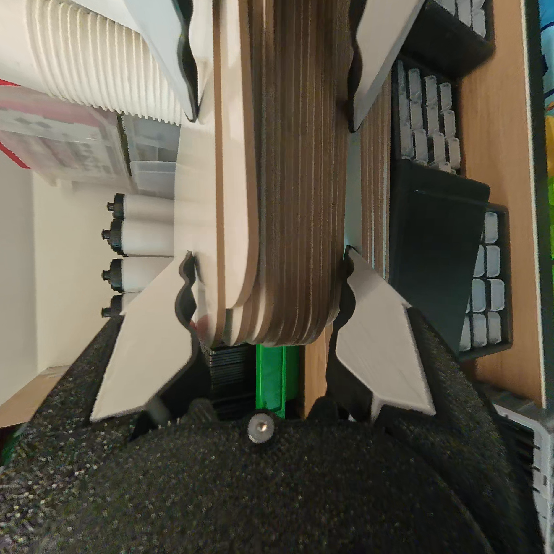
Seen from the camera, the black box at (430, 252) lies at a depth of 26.9 centimeters.
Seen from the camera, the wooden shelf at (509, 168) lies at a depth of 44.5 centimeters.
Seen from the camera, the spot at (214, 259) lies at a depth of 9.6 centimeters.
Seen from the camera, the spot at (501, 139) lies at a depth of 45.4 centimeters.
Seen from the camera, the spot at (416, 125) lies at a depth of 45.4 centimeters.
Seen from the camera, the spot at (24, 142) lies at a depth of 41.7 centimeters.
